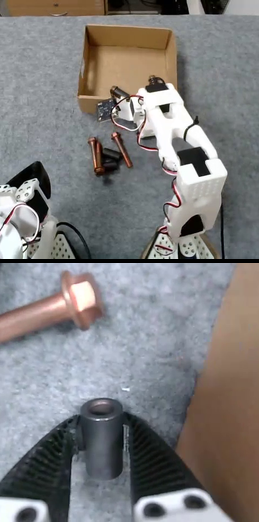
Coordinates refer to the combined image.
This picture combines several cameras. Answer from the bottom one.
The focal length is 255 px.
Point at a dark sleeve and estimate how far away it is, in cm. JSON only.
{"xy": [102, 446], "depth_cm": 10.7}
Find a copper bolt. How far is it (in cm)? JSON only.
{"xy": [18, 319], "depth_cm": 9.2}
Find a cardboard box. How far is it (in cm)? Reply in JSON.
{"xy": [254, 393], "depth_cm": 7.1}
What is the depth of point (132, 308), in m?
0.096
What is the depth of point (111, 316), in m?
0.097
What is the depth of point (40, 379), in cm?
10.9
